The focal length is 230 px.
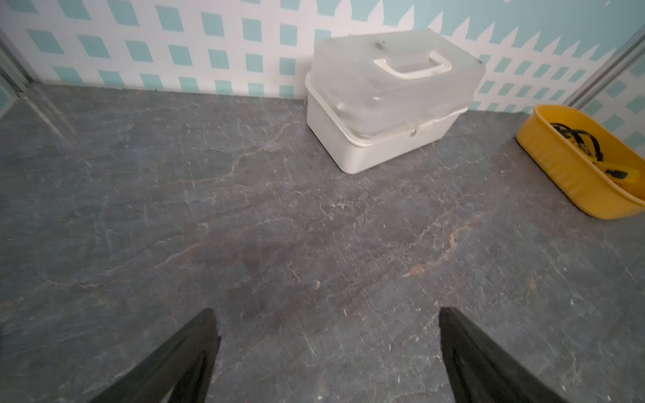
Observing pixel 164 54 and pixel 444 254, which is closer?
pixel 444 254

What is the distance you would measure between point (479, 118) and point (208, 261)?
2.033 ft

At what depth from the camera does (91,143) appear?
0.983 feet

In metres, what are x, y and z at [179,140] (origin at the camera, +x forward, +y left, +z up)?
(0.330, 0.215, 0.076)

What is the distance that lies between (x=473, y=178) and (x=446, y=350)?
390mm

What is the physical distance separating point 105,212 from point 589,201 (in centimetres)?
72.9

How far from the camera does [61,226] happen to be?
236 mm

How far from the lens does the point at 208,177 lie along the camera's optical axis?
0.302 metres

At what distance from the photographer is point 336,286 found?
9.95 inches

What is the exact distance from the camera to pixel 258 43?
392 millimetres

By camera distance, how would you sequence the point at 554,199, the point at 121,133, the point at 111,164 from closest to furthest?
1. the point at 111,164
2. the point at 121,133
3. the point at 554,199

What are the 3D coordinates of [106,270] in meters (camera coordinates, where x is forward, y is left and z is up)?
(0.221, 0.216, -0.069)

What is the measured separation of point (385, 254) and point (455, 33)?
440mm

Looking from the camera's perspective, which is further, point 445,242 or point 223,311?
point 445,242

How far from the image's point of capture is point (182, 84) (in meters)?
0.418

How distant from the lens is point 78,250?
0.743 feet

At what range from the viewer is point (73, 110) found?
325 mm

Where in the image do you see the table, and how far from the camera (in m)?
(244,227), 0.273 m
